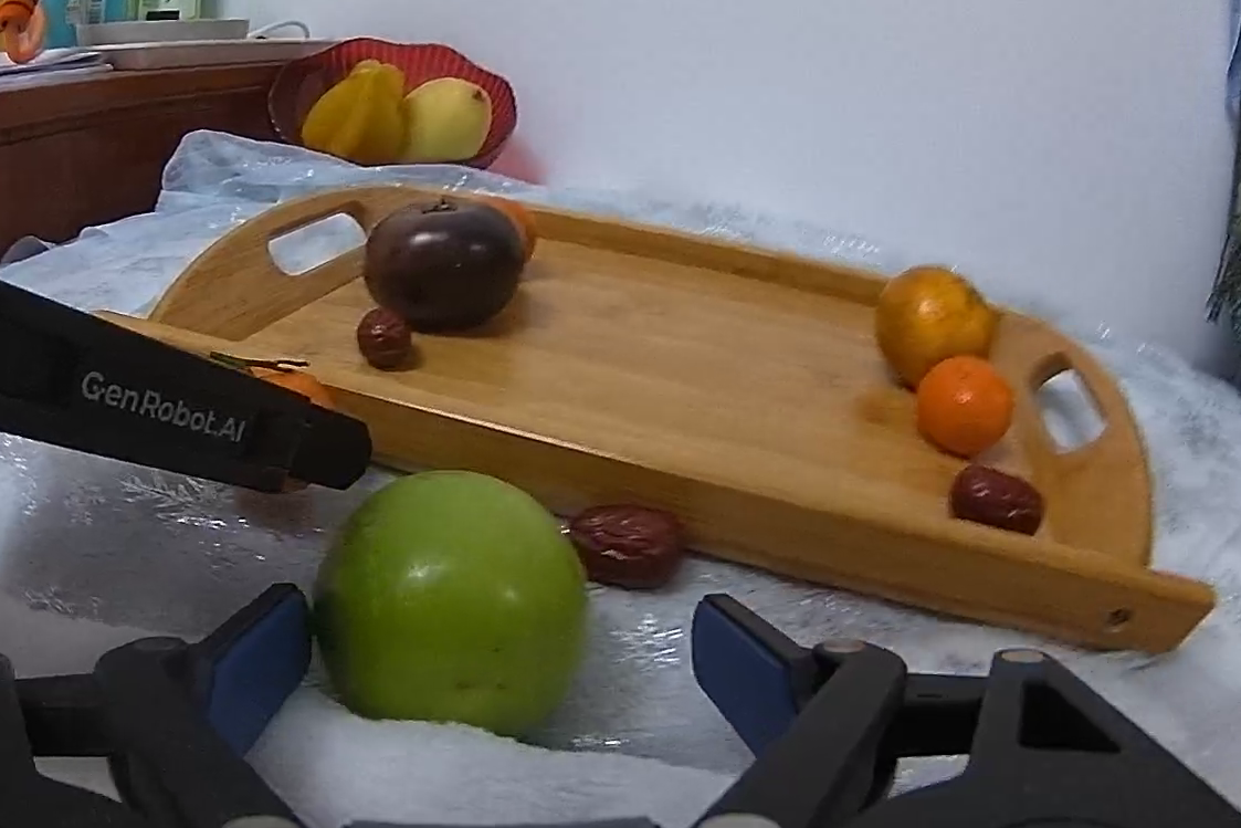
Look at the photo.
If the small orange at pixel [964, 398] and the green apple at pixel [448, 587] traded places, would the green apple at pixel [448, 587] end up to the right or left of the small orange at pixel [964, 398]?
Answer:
right
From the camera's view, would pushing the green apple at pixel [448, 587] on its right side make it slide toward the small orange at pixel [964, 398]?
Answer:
no
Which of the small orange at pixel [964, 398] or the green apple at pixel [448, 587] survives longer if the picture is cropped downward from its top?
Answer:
the green apple
